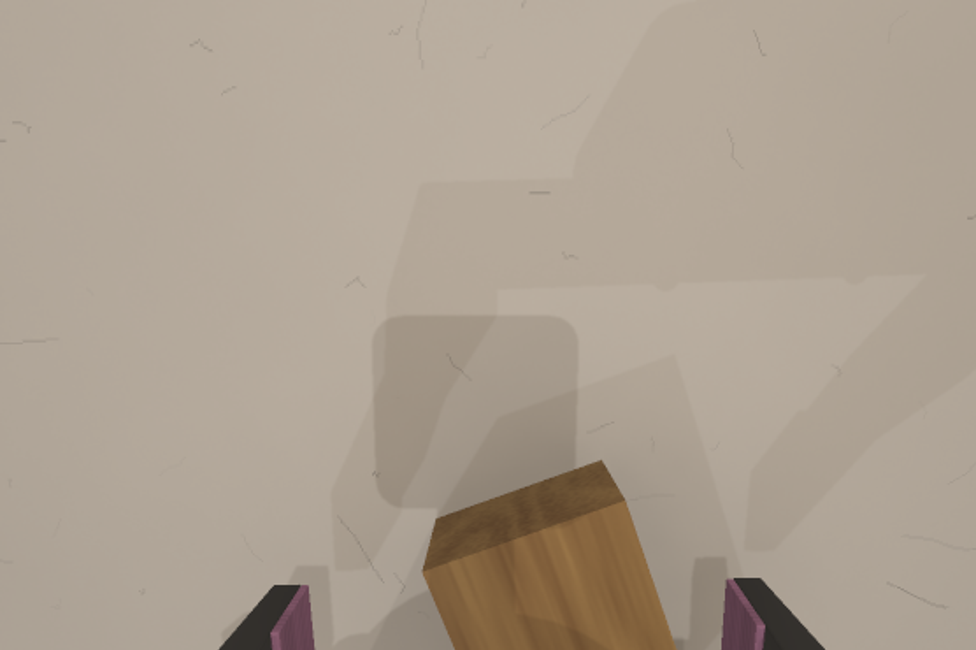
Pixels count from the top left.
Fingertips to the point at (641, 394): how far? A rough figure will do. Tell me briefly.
2 inches in a straight line.
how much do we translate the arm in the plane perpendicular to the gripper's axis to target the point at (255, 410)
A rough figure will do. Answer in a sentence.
Slide 2 inches to the left and 2 inches up.
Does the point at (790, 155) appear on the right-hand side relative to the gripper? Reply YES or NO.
YES
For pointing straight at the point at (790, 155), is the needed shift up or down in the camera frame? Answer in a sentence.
I'd say up.
